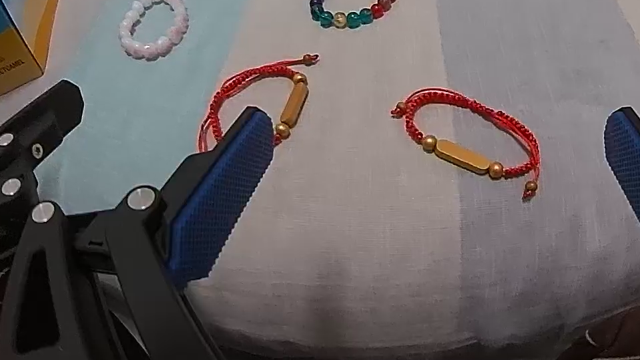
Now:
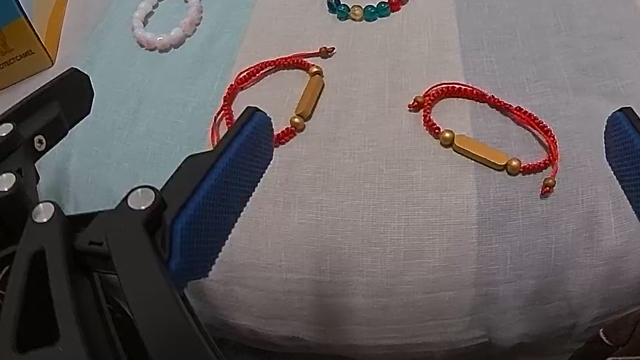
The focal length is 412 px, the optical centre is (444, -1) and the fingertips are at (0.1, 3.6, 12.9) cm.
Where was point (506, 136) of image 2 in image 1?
[488, 141]
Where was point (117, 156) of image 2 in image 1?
[107, 165]
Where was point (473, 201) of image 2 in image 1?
[457, 206]
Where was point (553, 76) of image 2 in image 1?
[536, 83]
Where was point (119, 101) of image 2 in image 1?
[109, 111]
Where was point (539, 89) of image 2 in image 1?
[521, 95]
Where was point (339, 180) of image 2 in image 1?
[325, 187]
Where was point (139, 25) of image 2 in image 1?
[126, 33]
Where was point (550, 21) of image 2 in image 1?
[534, 28]
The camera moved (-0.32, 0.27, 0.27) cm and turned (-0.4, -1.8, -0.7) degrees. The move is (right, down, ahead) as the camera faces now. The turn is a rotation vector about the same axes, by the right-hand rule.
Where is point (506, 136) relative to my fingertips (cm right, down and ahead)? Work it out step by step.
Same point in image 1: (488, 141)
Lens distortion: small
With the camera's turn undone = (488, 141) rotated by (0.4, 1.8, 0.7) degrees = (499, 139)
Shift in x = 499 - 506 = -7 px, too small to triangulate
Depth ≈ 21.1 cm
Right of the camera ≈ 3.3 cm
Down from the camera ≈ 7.4 cm
Offset = (right, down, depth) - fingertips = (3.3, 7.4, 21.1) - (0.1, 3.6, 12.9) = (3.2, 3.8, 8.2) cm
Between the fingers? no
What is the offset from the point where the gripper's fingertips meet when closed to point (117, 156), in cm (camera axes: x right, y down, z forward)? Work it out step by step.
Same point in image 1: (107, 165)
Lens distortion: too large to triangulate
Depth ≈ 17.6 cm
Right of the camera ≈ -19.8 cm
Down from the camera ≈ 9.5 cm
Offset = (right, down, depth) - fingertips = (-19.8, 9.5, 17.6) - (0.1, 3.6, 12.9) = (-19.9, 5.9, 4.7) cm
Between the fingers? no
